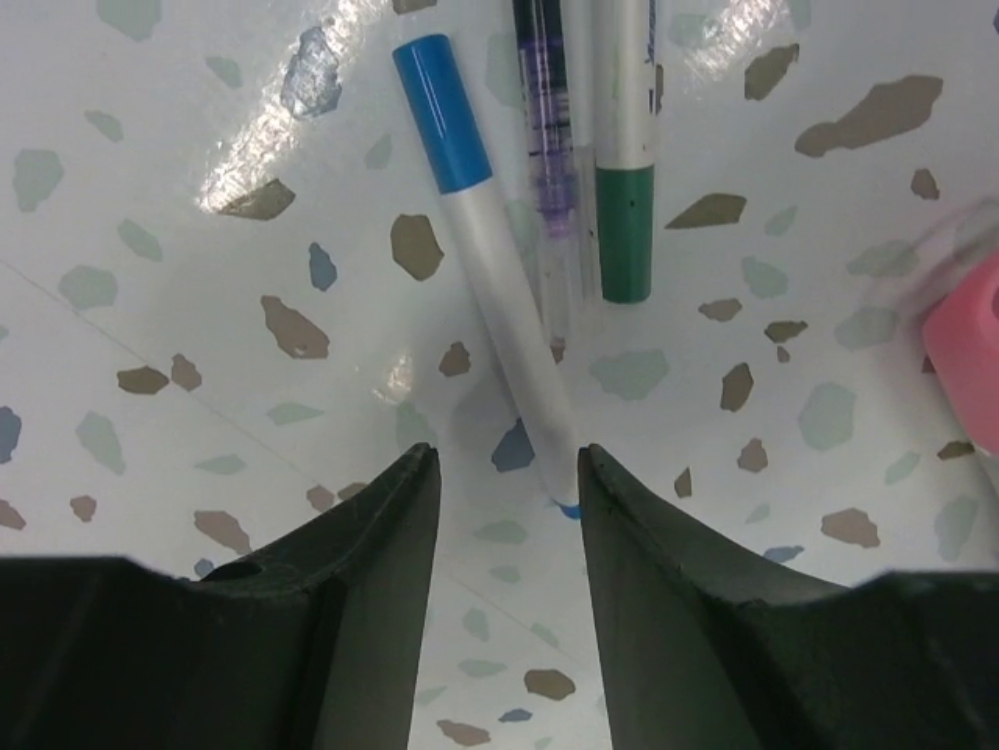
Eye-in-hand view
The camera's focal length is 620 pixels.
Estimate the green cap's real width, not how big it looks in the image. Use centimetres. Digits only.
1.2
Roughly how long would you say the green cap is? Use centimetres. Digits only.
3.0
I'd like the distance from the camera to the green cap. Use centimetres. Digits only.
13.4
